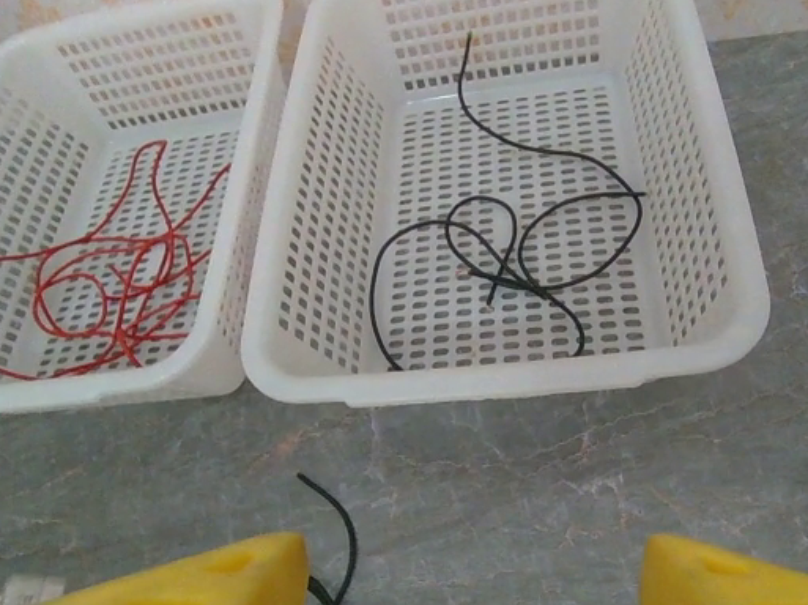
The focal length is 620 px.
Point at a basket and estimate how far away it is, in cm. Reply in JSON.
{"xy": [588, 62], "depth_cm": 49.8}
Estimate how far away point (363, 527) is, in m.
0.375
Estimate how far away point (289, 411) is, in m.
0.421
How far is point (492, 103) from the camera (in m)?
0.514
